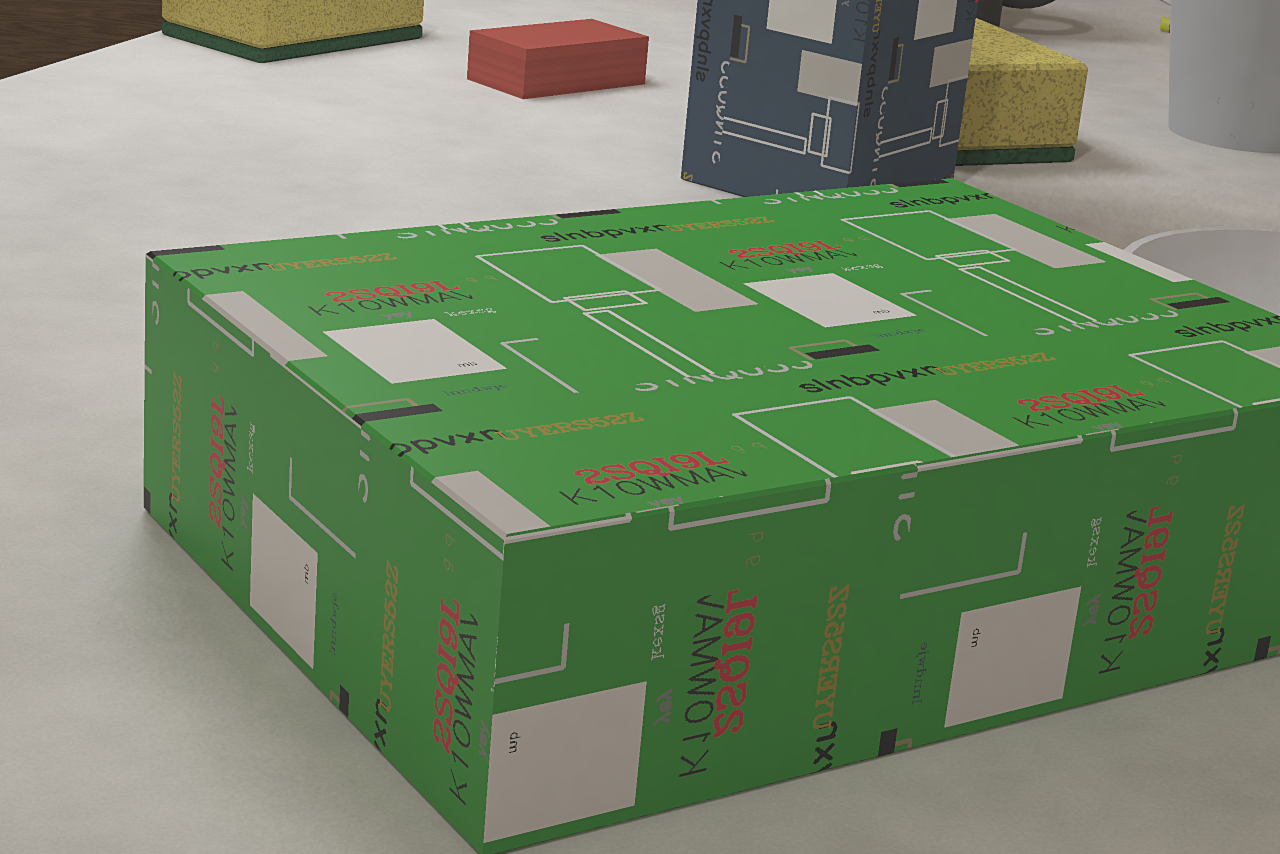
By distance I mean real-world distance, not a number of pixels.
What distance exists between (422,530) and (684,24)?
73.6 centimetres

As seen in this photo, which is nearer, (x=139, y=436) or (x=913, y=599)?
(x=913, y=599)

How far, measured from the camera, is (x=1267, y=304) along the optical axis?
0.748 meters

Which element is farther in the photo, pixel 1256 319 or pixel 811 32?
pixel 811 32

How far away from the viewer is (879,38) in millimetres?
796

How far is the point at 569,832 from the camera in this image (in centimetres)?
42.1

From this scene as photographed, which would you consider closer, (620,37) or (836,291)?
(836,291)

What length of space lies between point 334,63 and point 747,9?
0.764 ft

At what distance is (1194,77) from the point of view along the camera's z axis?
0.969 meters

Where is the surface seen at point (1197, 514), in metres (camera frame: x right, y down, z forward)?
(0.116, 0.018, 0.484)

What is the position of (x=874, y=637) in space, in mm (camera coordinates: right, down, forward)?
(45, 40, 445)

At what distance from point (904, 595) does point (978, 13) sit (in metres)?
0.731

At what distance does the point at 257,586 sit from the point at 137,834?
0.278 ft

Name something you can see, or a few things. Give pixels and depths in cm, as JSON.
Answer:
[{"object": "block", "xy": [557, 58], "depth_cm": 95.2}]

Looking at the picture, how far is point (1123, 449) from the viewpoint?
465 mm

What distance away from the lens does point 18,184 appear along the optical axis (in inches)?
30.46

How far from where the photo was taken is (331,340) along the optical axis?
0.471 metres

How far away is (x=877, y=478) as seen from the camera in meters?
0.431
